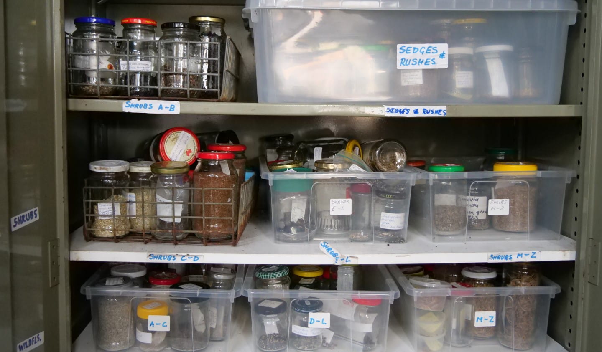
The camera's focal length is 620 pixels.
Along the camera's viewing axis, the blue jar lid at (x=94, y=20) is 89 centimetres out.
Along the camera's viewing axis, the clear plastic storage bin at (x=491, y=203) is 95 centimetres out.
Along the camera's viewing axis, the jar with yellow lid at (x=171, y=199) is 92 centimetres out.
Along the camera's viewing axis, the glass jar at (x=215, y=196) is 91 centimetres out.
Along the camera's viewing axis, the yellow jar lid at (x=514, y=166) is 94 centimetres out.
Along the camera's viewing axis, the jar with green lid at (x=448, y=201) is 95 centimetres out.
